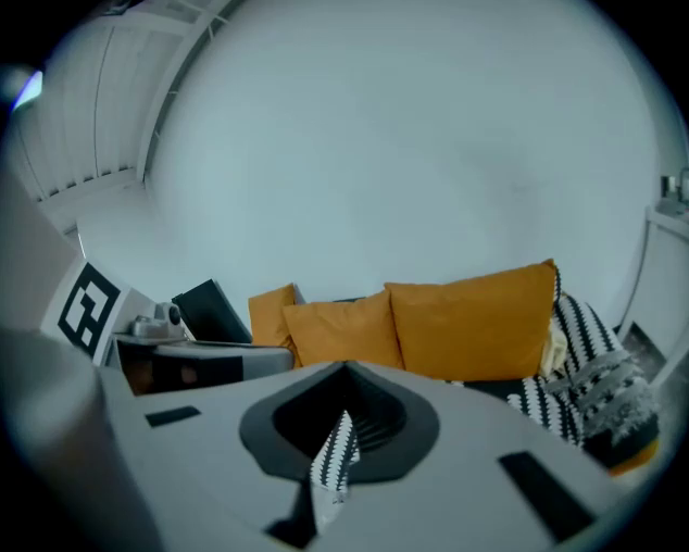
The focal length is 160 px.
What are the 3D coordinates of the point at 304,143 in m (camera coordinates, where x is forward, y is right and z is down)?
(0.543, -0.158, -0.522)

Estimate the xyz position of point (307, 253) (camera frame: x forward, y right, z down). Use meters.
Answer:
(0.756, -0.176, -0.104)

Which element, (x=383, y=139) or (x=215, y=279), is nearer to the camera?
(x=383, y=139)

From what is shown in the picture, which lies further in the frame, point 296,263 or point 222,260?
point 222,260

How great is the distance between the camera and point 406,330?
19.67 inches

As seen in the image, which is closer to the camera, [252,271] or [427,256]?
[427,256]

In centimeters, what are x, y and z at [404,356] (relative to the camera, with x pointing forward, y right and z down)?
(53.8, 21.8, 29.3)

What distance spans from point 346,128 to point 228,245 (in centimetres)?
97.3

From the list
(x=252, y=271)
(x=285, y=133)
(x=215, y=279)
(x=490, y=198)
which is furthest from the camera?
(x=215, y=279)

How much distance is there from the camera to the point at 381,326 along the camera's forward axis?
1.707ft

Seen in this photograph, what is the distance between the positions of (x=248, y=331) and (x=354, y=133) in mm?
1657

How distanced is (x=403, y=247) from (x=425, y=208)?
15.8 cm

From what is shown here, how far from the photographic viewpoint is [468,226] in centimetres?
46.1

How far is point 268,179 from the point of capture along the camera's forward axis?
66.5cm

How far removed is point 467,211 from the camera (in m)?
0.444

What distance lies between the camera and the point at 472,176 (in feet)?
1.292

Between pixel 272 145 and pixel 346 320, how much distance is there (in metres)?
0.805

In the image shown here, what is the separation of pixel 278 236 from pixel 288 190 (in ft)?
0.749

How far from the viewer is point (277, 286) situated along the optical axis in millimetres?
929

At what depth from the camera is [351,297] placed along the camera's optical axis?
30.02 inches

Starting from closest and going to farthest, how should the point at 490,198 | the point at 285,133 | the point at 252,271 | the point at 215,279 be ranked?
the point at 490,198 → the point at 285,133 → the point at 252,271 → the point at 215,279

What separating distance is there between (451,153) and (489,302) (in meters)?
0.458

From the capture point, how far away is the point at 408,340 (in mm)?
509
